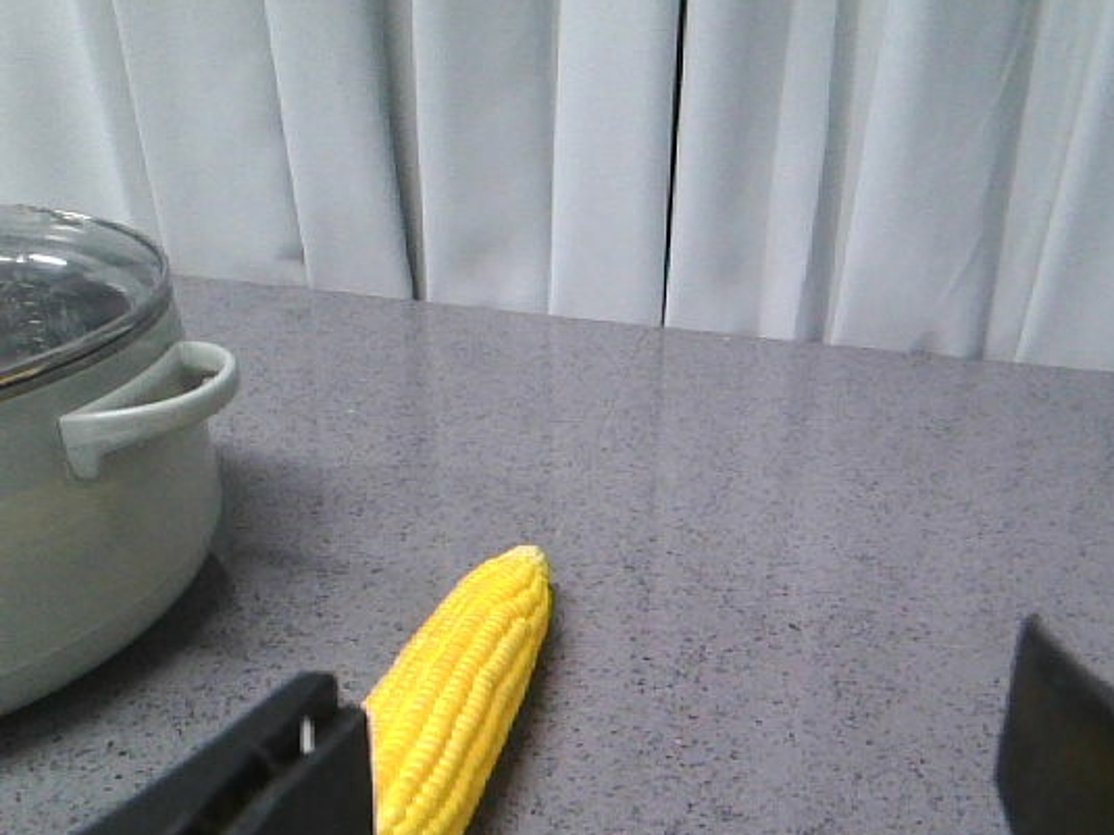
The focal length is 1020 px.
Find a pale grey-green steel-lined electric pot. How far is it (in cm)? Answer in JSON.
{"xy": [109, 398], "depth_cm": 36.3}
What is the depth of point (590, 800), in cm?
37.4
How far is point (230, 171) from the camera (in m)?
0.785
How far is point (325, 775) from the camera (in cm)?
10.3
